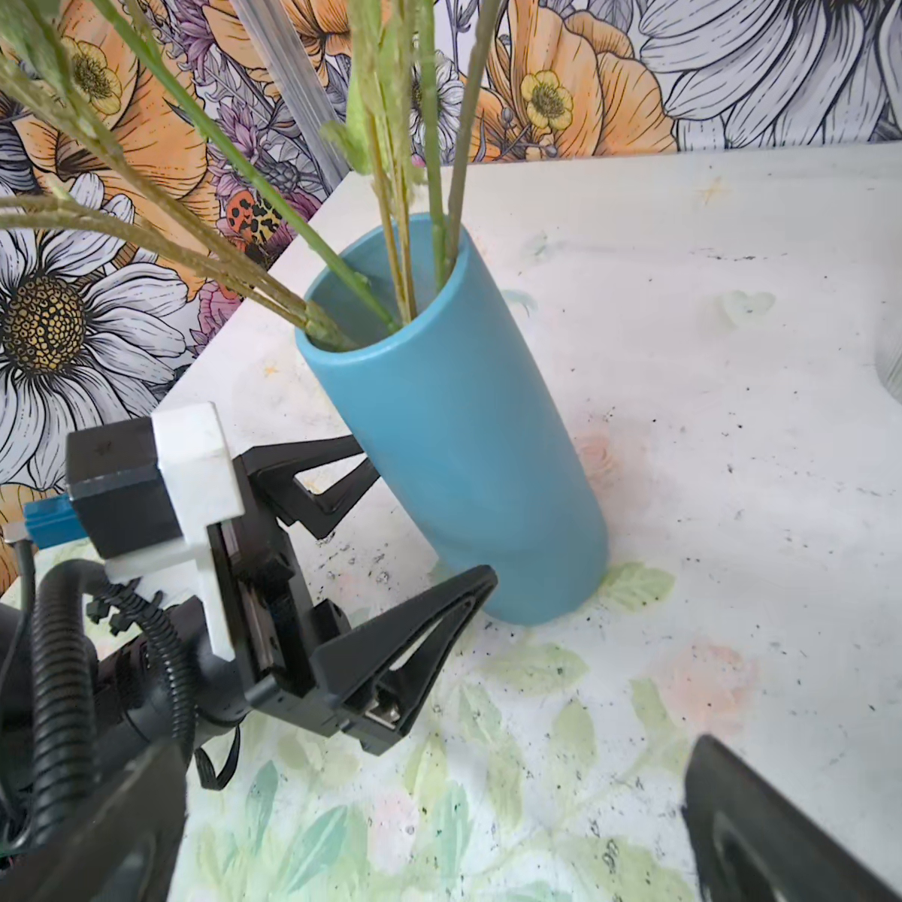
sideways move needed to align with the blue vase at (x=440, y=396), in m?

Right by 0.004 m.

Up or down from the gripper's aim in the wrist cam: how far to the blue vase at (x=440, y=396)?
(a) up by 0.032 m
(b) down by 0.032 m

a

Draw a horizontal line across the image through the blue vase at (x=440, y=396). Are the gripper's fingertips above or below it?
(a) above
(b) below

b

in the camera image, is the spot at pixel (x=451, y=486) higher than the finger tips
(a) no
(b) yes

b

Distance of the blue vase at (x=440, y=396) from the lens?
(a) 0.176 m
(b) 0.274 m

a

